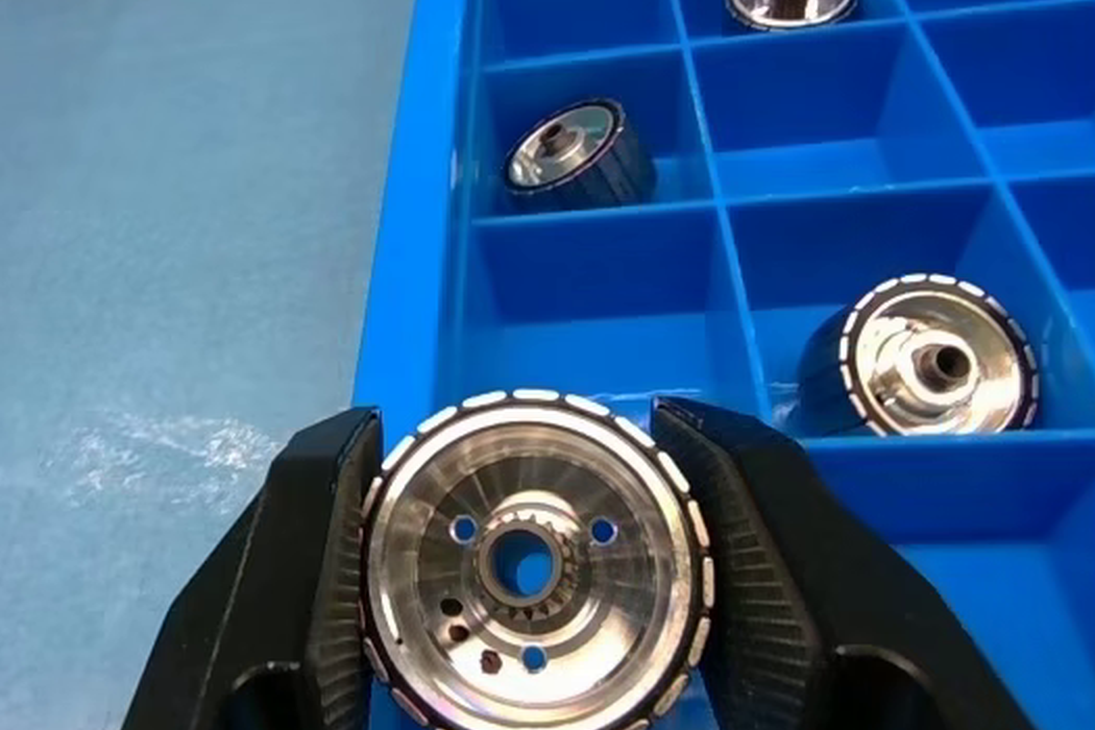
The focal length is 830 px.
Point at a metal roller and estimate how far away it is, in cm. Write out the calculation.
Location: (476, 566)
Edges: (366, 578), (712, 578)
Size in the image = 712 − 366 = 346 px
Physical size ≈ 3.5 cm
Depth = focal length × physical size ÷ size in the image = 830 × 3.5 ÷ 346 = 8.4 cm
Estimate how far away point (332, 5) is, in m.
0.351
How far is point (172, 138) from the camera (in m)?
0.311
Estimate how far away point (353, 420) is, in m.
0.101
